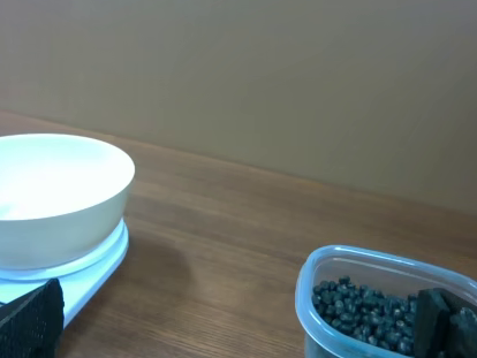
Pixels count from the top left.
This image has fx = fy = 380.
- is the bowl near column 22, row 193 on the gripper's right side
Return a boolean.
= false
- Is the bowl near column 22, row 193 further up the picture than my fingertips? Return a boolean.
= true
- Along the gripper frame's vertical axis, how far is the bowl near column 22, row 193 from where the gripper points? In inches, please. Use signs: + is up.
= -4.4
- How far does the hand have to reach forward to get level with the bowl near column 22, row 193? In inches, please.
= 10.5
